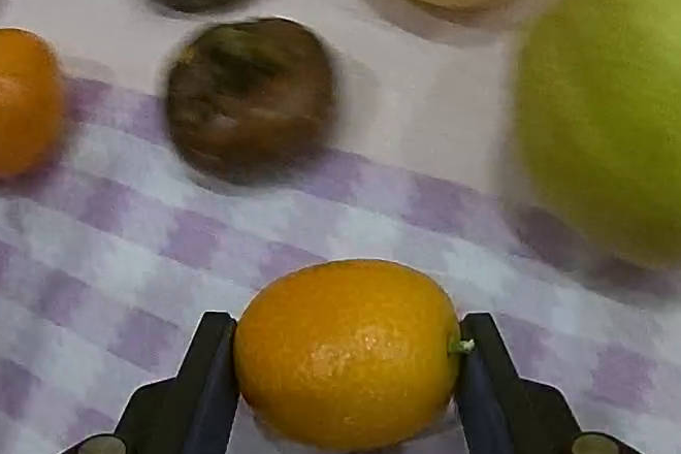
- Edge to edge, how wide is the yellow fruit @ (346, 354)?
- I'd say 3.8 cm.
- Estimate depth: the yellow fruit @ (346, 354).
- The depth is 9.9 cm.
